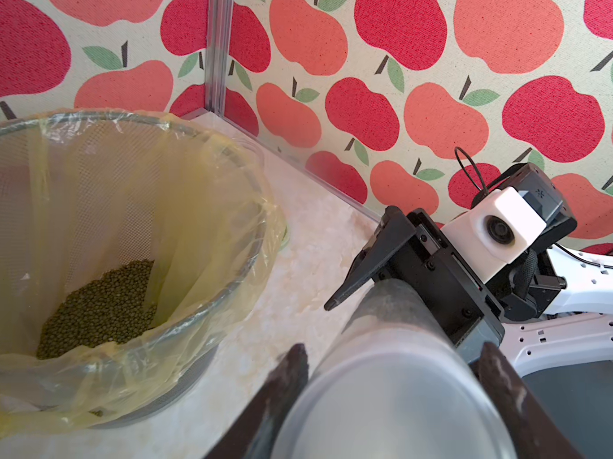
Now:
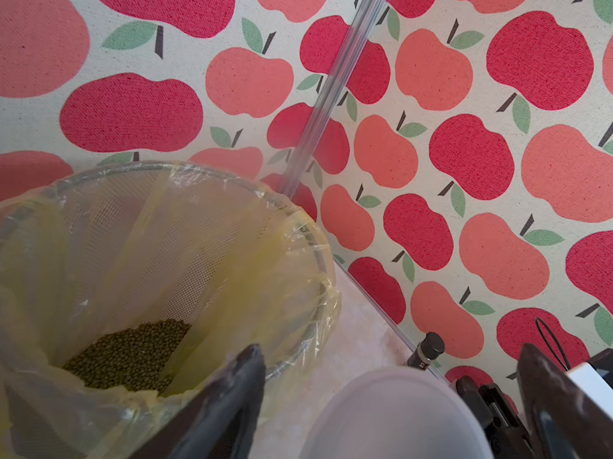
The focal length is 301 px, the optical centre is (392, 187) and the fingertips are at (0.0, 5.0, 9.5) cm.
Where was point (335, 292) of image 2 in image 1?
[272, 207]
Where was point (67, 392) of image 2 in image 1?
[18, 371]
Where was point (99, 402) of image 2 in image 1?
[56, 369]
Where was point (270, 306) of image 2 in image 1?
[216, 232]
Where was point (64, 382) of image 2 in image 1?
[11, 365]
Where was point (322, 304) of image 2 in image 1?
[261, 222]
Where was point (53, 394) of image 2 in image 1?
[5, 376]
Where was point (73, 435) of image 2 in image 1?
[43, 398]
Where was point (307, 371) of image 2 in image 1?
[265, 277]
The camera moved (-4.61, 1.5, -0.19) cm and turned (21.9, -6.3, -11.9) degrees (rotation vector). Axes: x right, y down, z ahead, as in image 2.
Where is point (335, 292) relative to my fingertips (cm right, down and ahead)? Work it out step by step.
Same point in image 1: (272, 207)
Lens distortion: small
With the camera's turn undone = (272, 207) rotated by (-21.9, 6.3, 11.9) degrees = (286, 303)
Shift in x = 286 - 335 = -49 px
Pixels from centre = 286 - 392 = -106 px
Depth = (focal length * move right - pixels from centre * move ahead) / shift = (301 * (-4.61) - (-106) * (-0.19)) / (-49) = (-1387.61 - 20.14) / (-49) = -1407.75 / (-49) = 28.7 cm
Right of the camera ~ -5.5 cm
Down from the camera ~ 9.4 cm
From the fingertips = (right, down, depth) - fingertips = (-5.5, 9.4, 28.7) - (0.0, 5.0, 9.5) = (-5.5, 4.4, 19.2) cm
Between the fingers? no
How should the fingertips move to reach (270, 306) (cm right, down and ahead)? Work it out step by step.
Same point in image 1: (216, 232)
Lens distortion: small
With the camera's turn undone = (216, 232) rotated by (-21.9, 6.3, 11.9) degrees = (223, 317)
Shift in x = 223 - 270 = -47 px
Pixels from centre = 223 - 392 = -169 px
Depth = (focal length * move right - pixels from centre * move ahead) / shift = (301 * (-4.61) - (-169) * (-0.19)) / (-47) = (-1387.61 - 32.11) / (-47) = -1419.72 / (-47) = 30.2 cm
Right of the camera ~ -12.3 cm
Down from the camera ~ 11.2 cm
From the fingertips = (right, down, depth) - fingertips = (-12.3, 11.2, 30.2) - (0.0, 5.0, 9.5) = (-12.3, 6.2, 20.7) cm
Between the fingers? no
